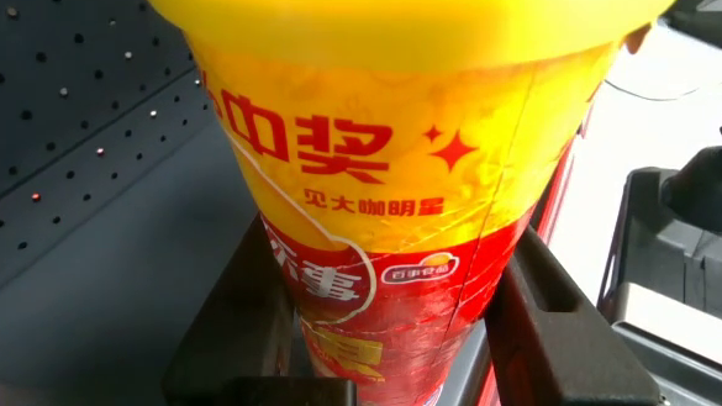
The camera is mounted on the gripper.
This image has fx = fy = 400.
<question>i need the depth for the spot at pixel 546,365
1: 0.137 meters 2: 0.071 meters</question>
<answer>2: 0.071 meters</answer>
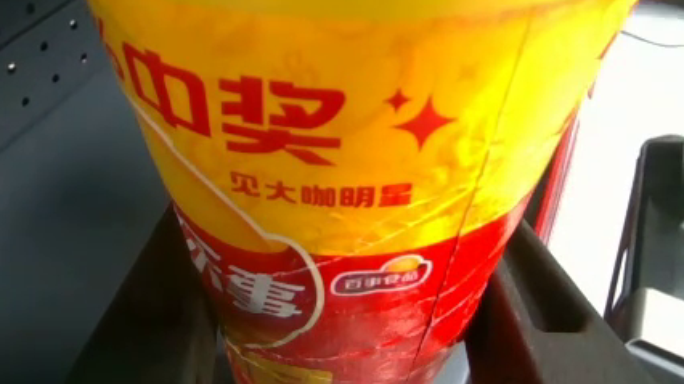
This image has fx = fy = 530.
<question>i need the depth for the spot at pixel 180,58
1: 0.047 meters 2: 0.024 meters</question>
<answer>1: 0.047 meters</answer>
